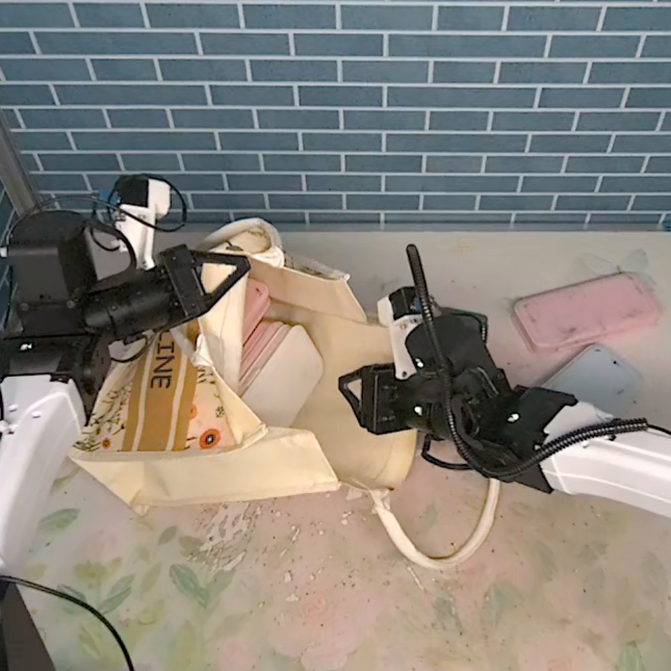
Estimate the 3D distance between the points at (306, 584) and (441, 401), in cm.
33.7
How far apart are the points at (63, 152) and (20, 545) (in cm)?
80.7
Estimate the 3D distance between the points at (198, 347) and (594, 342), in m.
0.59
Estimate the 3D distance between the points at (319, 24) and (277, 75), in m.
0.10
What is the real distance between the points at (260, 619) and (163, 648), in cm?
10.6
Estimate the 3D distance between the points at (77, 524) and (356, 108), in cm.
66.0
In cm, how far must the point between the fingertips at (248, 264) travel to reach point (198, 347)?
10.3
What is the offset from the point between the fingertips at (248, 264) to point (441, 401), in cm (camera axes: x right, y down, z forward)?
18.9, 12.5, -10.1
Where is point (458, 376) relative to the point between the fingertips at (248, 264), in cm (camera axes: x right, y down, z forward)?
20.1, 10.1, -12.3
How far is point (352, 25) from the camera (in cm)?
98.9
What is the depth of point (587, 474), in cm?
60.1
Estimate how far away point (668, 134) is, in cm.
113.8
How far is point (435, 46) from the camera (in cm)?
102.0
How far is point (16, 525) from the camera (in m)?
0.48
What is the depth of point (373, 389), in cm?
76.0
